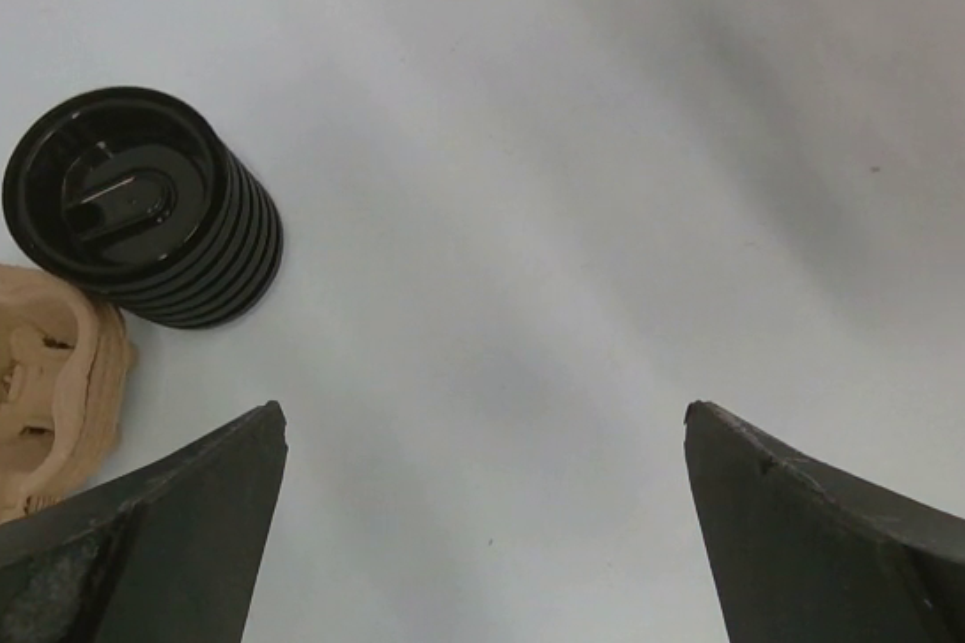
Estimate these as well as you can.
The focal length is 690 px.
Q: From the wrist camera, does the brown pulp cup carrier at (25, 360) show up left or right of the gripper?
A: left
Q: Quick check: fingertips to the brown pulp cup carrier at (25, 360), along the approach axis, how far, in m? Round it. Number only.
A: 0.13
